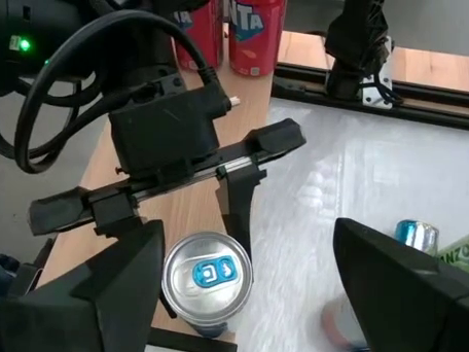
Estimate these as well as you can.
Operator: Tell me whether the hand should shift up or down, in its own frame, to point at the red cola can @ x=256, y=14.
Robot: up
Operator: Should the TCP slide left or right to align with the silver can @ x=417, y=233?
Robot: right
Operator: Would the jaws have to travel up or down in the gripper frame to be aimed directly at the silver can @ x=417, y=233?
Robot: down
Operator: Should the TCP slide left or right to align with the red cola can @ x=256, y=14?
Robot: right
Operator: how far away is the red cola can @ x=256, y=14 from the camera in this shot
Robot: roughly 36.2 cm
